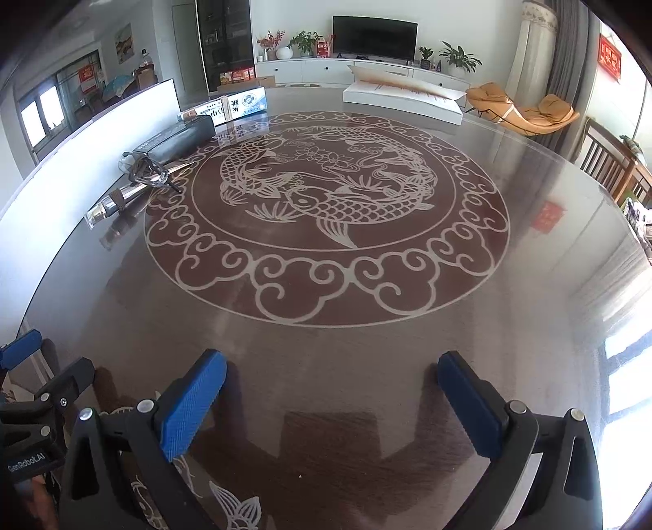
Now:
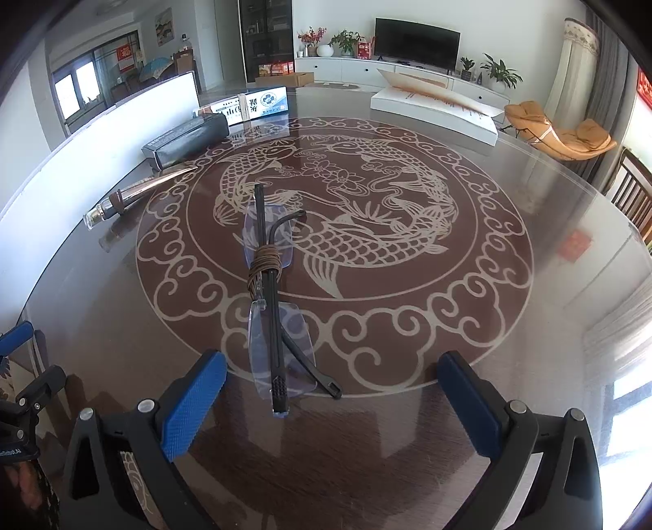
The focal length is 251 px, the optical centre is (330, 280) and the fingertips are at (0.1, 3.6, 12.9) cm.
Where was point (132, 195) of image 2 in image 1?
[132, 192]
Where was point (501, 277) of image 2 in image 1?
[482, 224]
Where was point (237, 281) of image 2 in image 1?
[259, 246]
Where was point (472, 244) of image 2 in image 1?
[453, 201]
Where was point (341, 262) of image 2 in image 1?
[349, 221]
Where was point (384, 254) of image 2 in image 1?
[383, 213]
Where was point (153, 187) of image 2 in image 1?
[151, 183]
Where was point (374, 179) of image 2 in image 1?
[361, 158]
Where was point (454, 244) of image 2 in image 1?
[439, 201]
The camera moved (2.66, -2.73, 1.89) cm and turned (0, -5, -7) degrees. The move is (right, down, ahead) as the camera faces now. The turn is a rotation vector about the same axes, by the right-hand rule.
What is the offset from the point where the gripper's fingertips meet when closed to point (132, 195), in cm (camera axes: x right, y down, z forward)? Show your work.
Match in image 1: (132, 192)
Lens distortion: too large to triangulate
Depth by eye ≈ 18.8 cm
Right of the camera ≈ -20.5 cm
Down from the camera ≈ -8.8 cm
From the fingertips = (right, down, depth) − fingertips = (-20.5, -8.8, 18.8) − (0.1, 3.6, 12.9) = (-20.6, -12.4, 5.9) cm
Would the fingertips close on that exact spot? no
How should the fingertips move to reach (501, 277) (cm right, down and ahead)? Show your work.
Match in image 1: (482, 224)
Lens distortion: too large to triangulate
Depth by eye ≈ 14.5 cm
Right of the camera ≈ 11.9 cm
Down from the camera ≈ -0.2 cm
From the fingertips = (right, down, depth) − fingertips = (11.9, -0.2, 14.5) − (0.1, 3.6, 12.9) = (11.8, -3.8, 1.6) cm
Would the fingertips close on that exact spot? no
